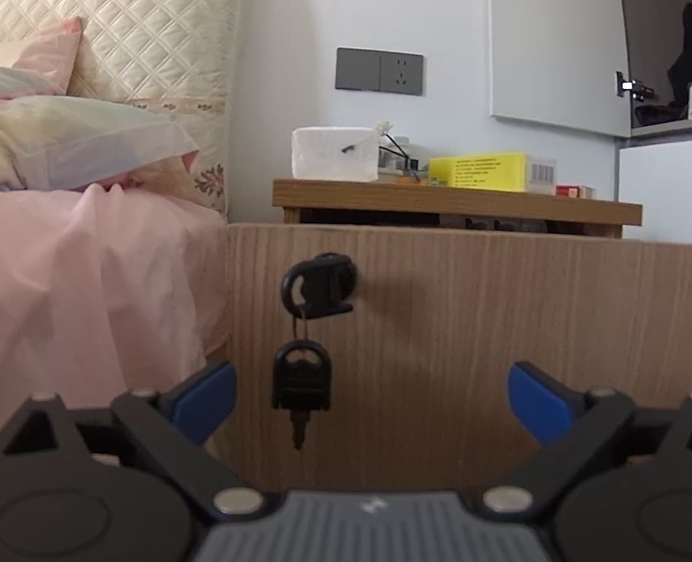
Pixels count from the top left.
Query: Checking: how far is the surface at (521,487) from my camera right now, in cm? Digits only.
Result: 6.2
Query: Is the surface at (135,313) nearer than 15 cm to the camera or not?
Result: nope
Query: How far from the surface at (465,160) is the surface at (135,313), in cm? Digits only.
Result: 38.6
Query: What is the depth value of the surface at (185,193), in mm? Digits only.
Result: 708
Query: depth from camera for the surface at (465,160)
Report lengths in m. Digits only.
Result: 0.501
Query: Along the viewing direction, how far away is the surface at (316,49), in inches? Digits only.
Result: 32.3
